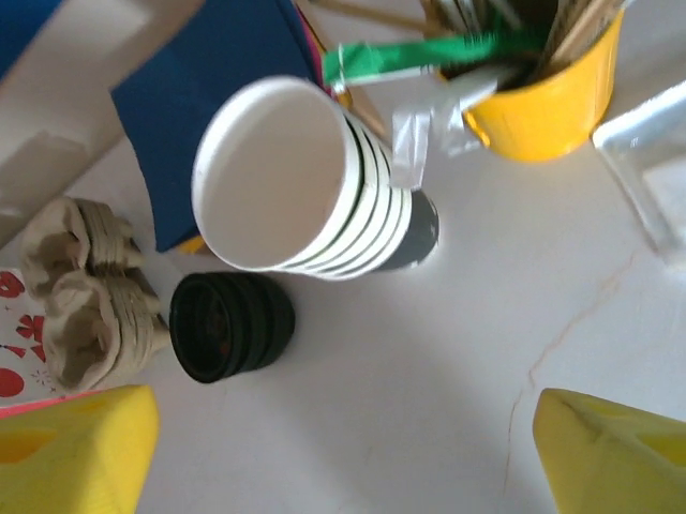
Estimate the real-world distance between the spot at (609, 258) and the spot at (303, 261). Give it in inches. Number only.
8.1
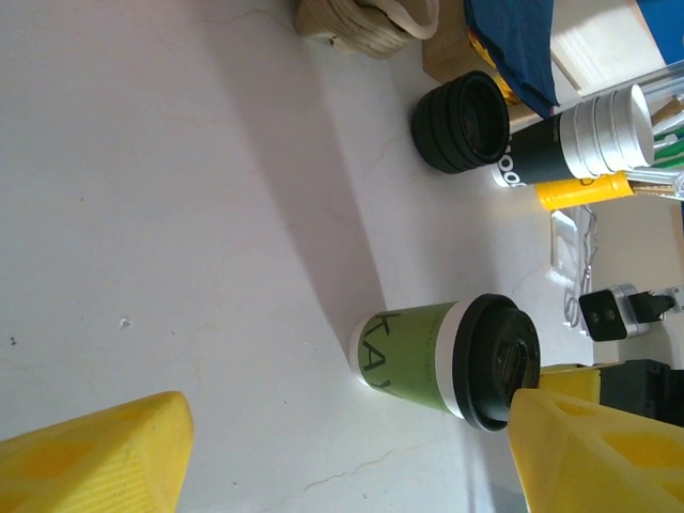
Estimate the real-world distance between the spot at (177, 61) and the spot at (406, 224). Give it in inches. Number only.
9.4
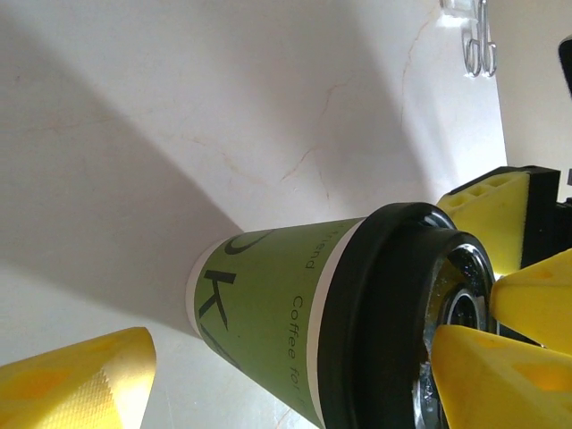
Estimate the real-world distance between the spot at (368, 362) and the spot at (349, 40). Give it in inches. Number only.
10.1
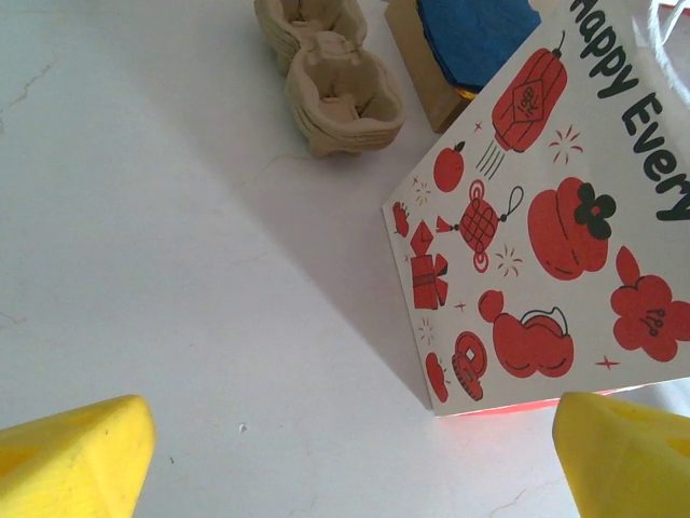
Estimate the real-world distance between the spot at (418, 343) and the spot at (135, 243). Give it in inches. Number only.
10.0
